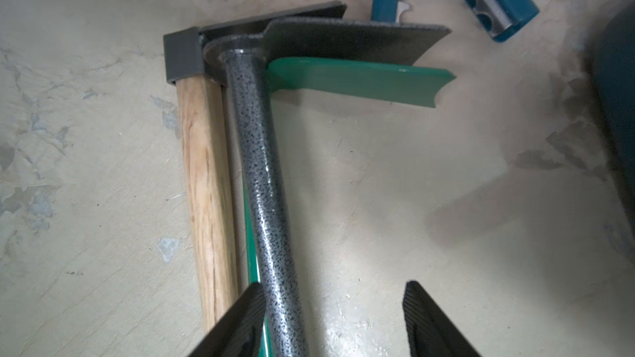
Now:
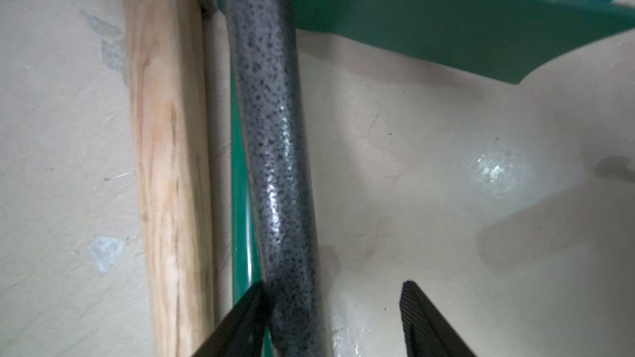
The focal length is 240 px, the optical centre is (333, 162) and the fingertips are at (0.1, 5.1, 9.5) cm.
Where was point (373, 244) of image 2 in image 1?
[346, 231]
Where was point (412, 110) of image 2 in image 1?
[366, 133]
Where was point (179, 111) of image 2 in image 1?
[210, 151]
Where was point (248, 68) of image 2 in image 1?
[241, 125]
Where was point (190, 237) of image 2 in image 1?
[220, 229]
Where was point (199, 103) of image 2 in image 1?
[222, 144]
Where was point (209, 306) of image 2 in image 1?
[234, 276]
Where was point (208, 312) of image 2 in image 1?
[233, 280]
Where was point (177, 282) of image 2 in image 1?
[213, 259]
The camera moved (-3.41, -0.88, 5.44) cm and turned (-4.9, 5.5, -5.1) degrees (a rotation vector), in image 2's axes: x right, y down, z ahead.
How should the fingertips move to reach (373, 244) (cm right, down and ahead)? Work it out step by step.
Match in image 1: (346, 231)
Lens distortion: small
Corrected for the turn = (346, 231) rotated by (4.9, -5.5, 5.1) degrees = (318, 209)
Shift in x = 318 − 373 = -55 px
Pixels from centre = 318 − 333 = -15 px
Depth = (focal length × move right − pixels from centre × move ahead) / shift = (240 × (-3.41) − (-15) × 5.44) / (-55) = (-818.4 − (-81.6)) / (-55) = -736.8 / (-55) = 13.4 cm
Right of the camera ≈ 2.2 cm
Down from the camera ≈ 4.3 cm
From the fingertips = (right, down, depth) − fingertips = (2.2, 4.3, 13.4) − (0.1, 5.1, 9.5) = (2.1, -0.8, 3.9) cm
Is that point where the fingertips would close? no
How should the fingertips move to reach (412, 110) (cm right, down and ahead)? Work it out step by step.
Match in image 1: (366, 133)
Lens distortion: small
Corrected for the turn = (366, 133) rotated by (4.9, -5.5, 5.1) degrees = (346, 114)
Shift in x = 346 − 412 = -66 px
Pixels from centre = 346 − 333 = 13 px
Depth = (focal length × move right − pixels from centre × move ahead) / shift = (240 × (-3.41) − 13 × 5.44) / (-66) = (-818.4 − 70.72) / (-66) = -889.12 / (-66) = 13.5 cm
Right of the camera ≈ 4.5 cm
Down from the camera ≈ -2.7 cm
From the fingertips = (right, down, depth) − fingertips = (4.5, -2.7, 13.5) − (0.1, 5.1, 9.5) = (4.4, -7.8, 4.0) cm
Is that point where the fingertips would close? no
